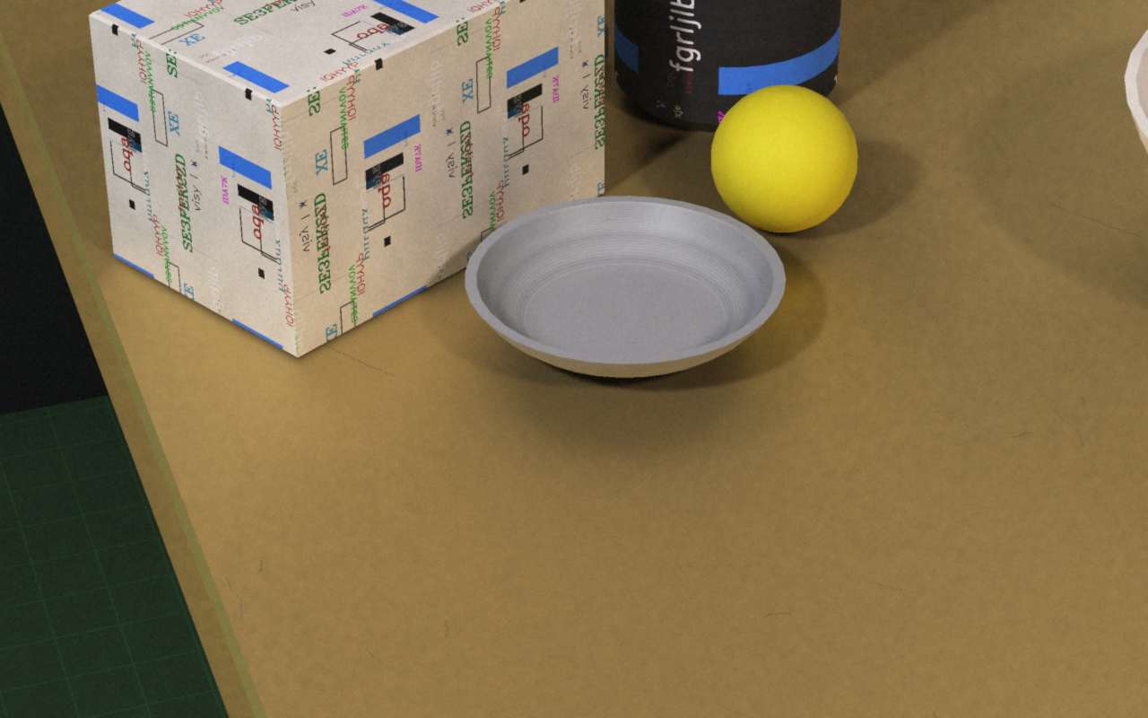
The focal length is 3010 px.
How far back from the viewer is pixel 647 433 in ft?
2.439

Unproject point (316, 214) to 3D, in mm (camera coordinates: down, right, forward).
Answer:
(-36, -65, 756)

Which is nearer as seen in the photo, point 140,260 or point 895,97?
point 140,260

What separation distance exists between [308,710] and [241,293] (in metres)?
0.156

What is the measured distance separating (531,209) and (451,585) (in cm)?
15.9

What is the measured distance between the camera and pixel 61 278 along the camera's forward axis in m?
2.098

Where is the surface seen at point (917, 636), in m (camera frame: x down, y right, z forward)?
(0.062, 0.077, 0.675)

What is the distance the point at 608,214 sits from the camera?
2.644 feet

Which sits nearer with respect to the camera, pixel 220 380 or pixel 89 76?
pixel 220 380

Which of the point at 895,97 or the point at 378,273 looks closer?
the point at 378,273

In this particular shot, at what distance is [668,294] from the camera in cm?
79.0

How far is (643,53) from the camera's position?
86.3 centimetres

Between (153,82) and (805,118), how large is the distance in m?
0.172

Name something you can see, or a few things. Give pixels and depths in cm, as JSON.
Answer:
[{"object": "ball", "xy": [784, 158], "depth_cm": 79.8}, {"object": "bowl", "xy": [625, 284], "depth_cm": 79.4}]

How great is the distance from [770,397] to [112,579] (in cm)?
127.9

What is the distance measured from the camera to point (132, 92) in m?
0.775

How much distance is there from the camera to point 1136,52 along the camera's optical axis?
80.5cm

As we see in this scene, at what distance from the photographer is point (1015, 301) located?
79.4 centimetres
